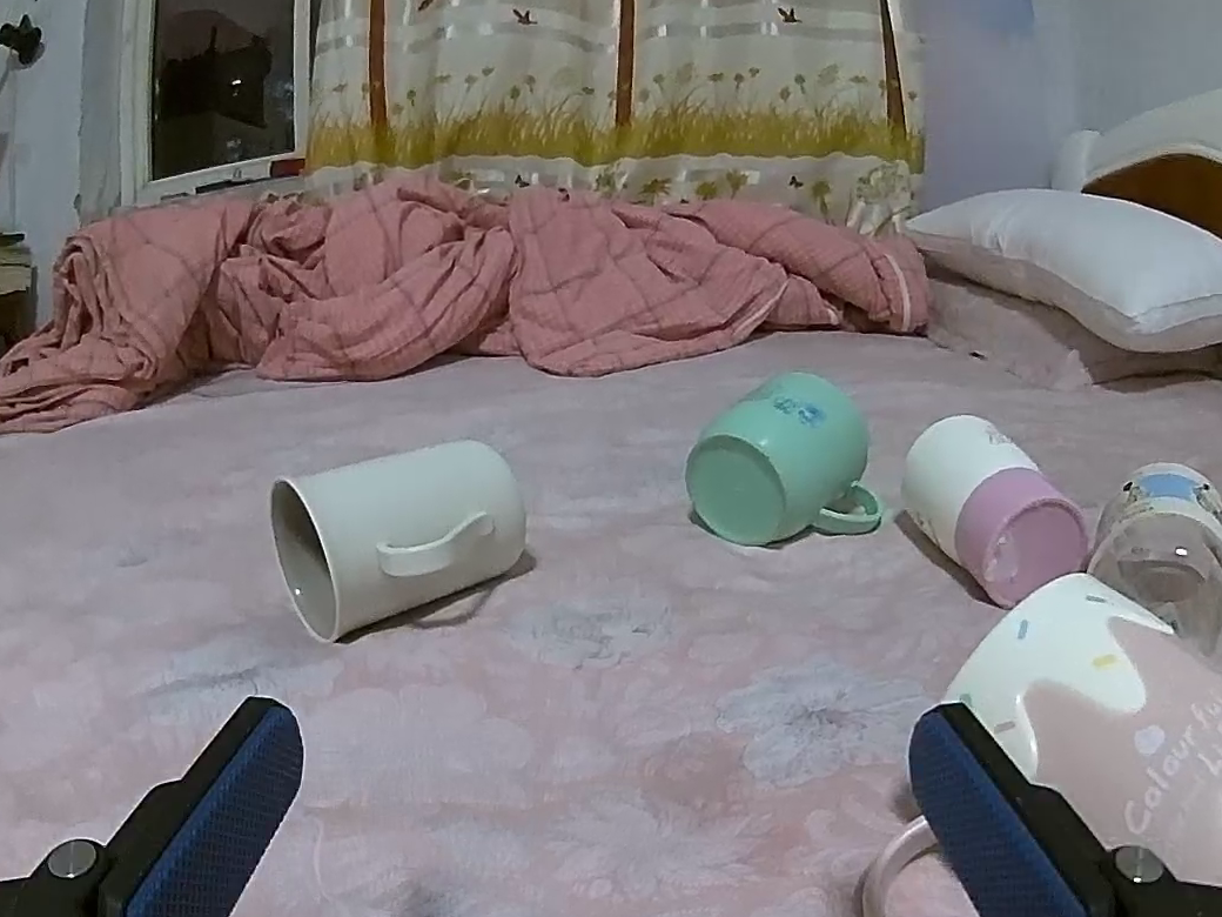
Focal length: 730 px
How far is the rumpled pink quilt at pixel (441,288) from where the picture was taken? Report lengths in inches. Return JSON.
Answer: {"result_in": 38}
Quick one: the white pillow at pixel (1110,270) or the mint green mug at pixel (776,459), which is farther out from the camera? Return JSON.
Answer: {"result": "white pillow"}
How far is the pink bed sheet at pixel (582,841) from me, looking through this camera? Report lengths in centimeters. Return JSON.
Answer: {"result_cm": 20}
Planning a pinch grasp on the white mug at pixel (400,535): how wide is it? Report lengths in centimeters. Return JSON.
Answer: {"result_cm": 7}
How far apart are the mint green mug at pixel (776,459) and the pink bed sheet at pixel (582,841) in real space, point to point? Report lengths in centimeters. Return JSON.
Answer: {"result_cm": 25}
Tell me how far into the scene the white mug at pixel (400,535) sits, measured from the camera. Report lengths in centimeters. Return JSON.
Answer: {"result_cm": 31}
